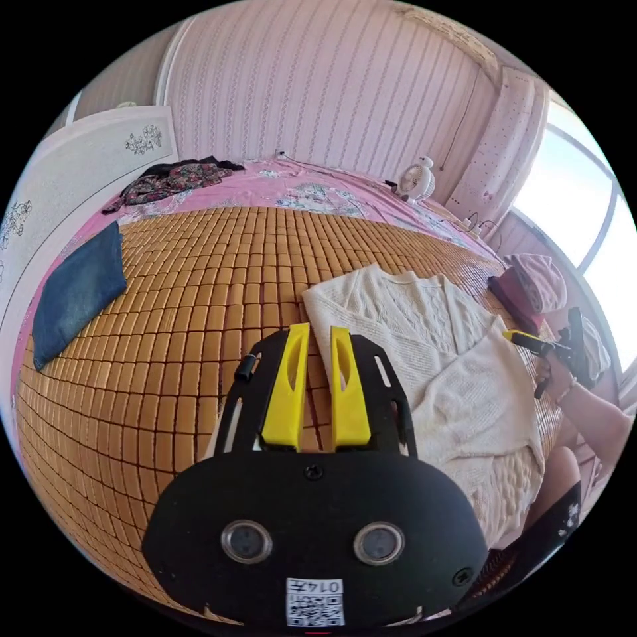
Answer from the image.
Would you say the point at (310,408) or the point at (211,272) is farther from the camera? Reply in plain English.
As for the point at (310,408) and the point at (211,272), the farther away is the point at (211,272).
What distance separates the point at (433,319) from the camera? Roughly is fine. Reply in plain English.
From the viewpoint of this photo, the point at (433,319) is 13 inches away.
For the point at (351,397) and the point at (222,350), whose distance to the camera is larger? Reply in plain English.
From the camera's viewpoint, the farther of the point at (351,397) and the point at (222,350) is the point at (222,350).
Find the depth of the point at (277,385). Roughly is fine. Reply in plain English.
Along the camera's viewing axis, the point at (277,385) is 3 inches out.
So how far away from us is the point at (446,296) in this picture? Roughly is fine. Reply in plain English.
Measured from the camera, the point at (446,296) is 15 inches away.
